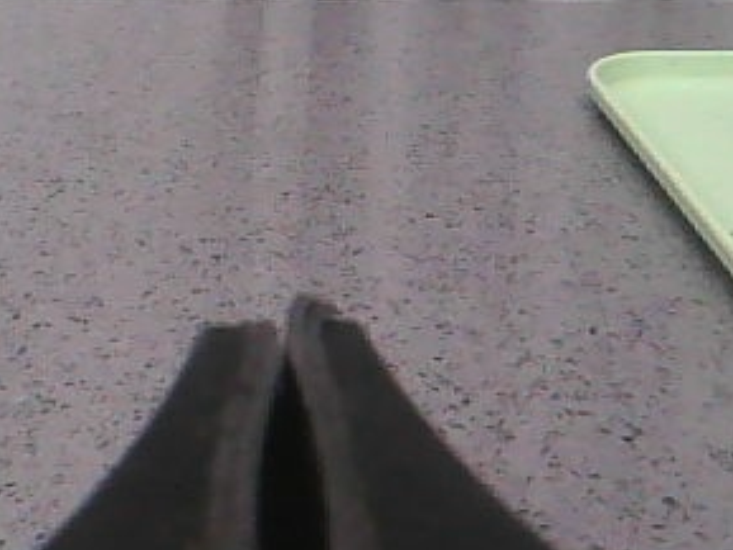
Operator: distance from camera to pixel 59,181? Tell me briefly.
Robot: About 16.2 inches from the camera.
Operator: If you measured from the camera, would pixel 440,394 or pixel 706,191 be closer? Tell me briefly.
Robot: Pixel 440,394 is in front.
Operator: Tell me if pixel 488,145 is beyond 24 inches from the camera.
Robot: no
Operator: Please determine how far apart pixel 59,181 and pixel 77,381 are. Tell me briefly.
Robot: Best guess: 5.0 inches.
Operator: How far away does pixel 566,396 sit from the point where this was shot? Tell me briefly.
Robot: Looks like 12.0 inches.
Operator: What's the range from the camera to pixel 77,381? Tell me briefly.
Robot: Approximately 11.9 inches.
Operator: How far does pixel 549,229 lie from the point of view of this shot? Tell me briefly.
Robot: Close to 15.3 inches.
